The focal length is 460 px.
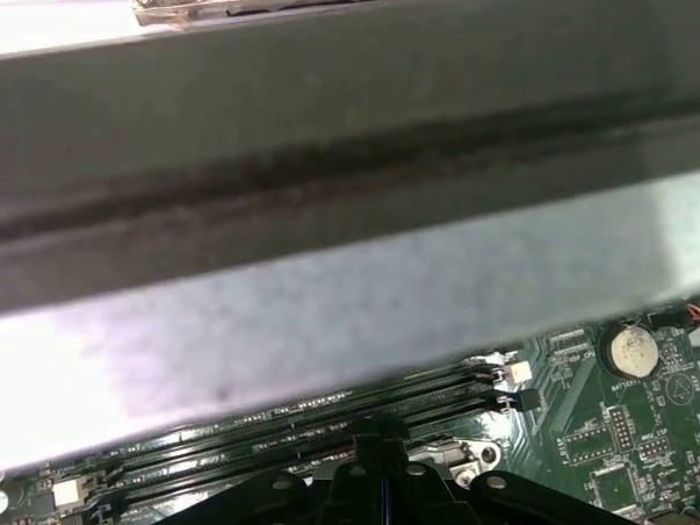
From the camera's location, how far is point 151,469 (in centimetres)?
15.5

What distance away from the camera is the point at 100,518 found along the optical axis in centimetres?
14.0

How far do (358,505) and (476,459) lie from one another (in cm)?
9.5

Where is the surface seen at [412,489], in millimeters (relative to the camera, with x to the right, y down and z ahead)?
(13, 48, 97)

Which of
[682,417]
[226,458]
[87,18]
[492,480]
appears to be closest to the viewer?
[492,480]

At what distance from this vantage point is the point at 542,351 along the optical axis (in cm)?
18.0

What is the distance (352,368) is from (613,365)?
135 mm

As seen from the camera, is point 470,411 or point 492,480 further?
point 470,411

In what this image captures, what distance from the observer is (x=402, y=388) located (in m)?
0.166

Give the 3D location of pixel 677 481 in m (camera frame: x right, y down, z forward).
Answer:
(0.128, 0.086, 0.178)

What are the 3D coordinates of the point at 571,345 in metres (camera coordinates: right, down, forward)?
(0.088, 0.033, 0.182)

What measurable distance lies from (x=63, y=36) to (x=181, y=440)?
185 mm

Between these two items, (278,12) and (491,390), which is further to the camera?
(278,12)

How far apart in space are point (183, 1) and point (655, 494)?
0.284m

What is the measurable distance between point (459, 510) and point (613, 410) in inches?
5.03

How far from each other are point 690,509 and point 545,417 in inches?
2.65

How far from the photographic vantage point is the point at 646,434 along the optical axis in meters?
0.179

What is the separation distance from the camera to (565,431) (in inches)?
6.92

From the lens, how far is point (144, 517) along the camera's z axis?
0.154 meters

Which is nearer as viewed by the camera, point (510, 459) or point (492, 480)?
point (492, 480)

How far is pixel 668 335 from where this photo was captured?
7.38 inches

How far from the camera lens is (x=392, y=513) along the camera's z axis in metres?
0.098

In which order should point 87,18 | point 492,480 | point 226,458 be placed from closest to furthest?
point 492,480 < point 226,458 < point 87,18
